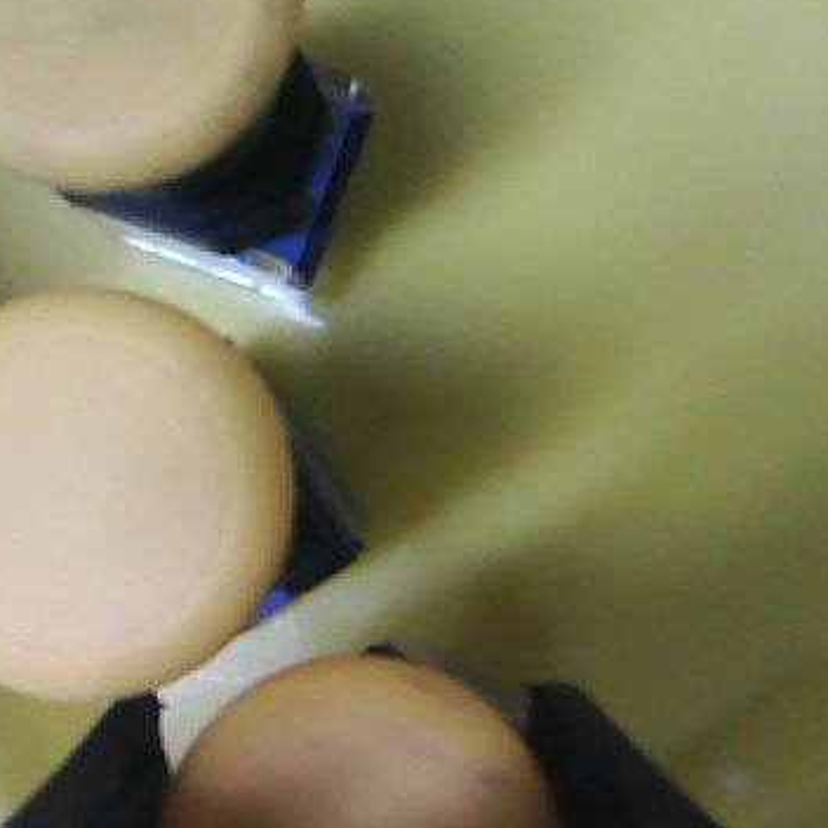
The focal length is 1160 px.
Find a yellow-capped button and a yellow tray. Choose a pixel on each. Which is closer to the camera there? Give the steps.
Yellow-capped button: pixel (85, 478), depth ≈ 10.7 cm
Yellow tray: pixel (692, 375), depth ≈ 17.8 cm
Comparison: 10.7 < 17.8
Answer: yellow-capped button
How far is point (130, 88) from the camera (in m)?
0.11
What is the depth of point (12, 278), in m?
0.19
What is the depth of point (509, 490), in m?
0.18
